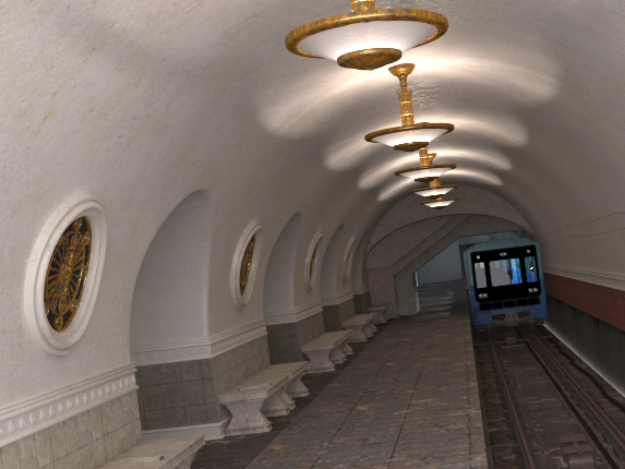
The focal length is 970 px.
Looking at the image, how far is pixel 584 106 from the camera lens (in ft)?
34.1

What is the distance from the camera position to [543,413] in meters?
16.8

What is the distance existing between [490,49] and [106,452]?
5.30 meters

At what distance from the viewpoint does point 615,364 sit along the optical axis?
1727 centimetres

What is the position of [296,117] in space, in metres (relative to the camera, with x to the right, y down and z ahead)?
(-0.18, -1.35, 11.28)

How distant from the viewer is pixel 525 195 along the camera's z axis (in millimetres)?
23636

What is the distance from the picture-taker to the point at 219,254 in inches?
474

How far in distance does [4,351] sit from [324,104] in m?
5.81

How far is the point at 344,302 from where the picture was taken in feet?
81.2

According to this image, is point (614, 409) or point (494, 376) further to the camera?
point (494, 376)

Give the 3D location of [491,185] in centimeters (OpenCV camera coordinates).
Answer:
(503, -137, 2695)

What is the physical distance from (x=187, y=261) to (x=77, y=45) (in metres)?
5.87

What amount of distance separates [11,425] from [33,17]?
282cm

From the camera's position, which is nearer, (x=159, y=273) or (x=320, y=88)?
(x=320, y=88)

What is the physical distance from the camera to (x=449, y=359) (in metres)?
17.1

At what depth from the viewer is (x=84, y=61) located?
6.16 meters

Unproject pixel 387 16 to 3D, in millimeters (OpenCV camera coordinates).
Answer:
(427, -1226, 5469)

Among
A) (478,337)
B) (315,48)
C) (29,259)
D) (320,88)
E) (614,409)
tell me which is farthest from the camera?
(478,337)

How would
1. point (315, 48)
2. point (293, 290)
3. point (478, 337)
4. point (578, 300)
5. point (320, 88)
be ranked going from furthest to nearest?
point (478, 337)
point (578, 300)
point (293, 290)
point (320, 88)
point (315, 48)

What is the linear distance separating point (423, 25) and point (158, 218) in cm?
431

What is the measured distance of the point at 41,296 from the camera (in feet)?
22.7

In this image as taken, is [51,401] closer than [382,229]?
Yes

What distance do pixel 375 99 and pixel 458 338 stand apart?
969cm
